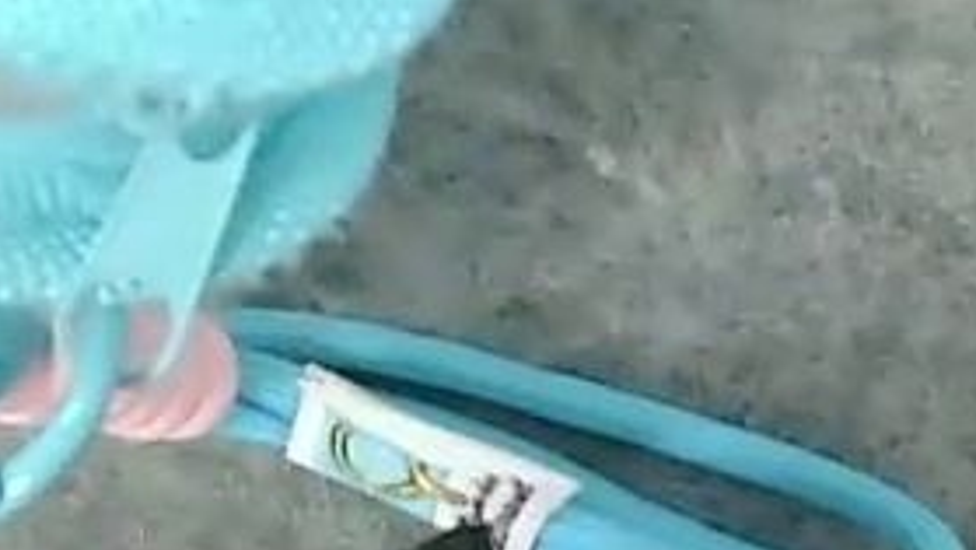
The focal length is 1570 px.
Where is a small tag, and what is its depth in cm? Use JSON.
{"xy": [351, 436], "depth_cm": 17.6}
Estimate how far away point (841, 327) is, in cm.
18.6
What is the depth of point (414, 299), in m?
0.18
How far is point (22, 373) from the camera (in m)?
0.14
